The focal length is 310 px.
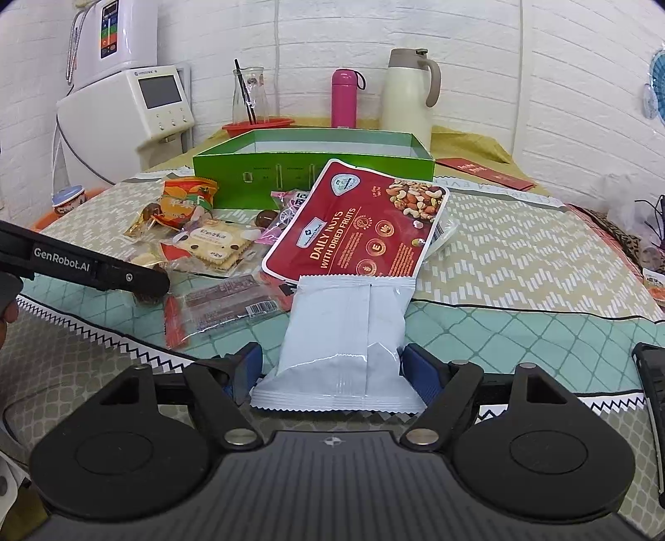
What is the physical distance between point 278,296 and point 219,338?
51mm

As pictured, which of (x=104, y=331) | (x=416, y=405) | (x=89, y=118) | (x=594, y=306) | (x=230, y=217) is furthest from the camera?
(x=89, y=118)

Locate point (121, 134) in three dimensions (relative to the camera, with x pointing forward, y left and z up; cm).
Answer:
(63.6, 57.0, 36.8)

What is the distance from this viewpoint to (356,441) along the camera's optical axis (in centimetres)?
5.6

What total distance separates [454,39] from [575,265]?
2.227 feet

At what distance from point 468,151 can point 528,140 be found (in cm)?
19.8

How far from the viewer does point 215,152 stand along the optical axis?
0.373 metres

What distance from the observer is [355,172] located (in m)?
0.273

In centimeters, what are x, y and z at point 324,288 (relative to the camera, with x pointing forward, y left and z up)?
(16.3, 0.5, -0.9)

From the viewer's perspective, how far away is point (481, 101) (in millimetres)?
666

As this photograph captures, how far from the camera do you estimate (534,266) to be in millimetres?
253

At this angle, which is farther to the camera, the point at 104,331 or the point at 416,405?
the point at 104,331

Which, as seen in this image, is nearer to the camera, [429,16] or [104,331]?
[104,331]

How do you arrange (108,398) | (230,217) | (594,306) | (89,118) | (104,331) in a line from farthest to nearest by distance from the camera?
(89,118)
(230,217)
(594,306)
(104,331)
(108,398)

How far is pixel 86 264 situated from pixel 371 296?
0.151m

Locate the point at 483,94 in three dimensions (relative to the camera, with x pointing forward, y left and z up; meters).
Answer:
(0.654, -0.397, 0.466)

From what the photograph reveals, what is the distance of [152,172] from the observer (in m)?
0.567

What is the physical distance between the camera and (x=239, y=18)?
0.639 meters

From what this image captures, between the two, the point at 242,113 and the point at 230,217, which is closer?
the point at 230,217

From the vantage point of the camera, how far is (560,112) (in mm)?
609

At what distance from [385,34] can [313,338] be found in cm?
81.4

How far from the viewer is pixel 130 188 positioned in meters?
0.476

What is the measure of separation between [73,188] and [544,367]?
1024 millimetres
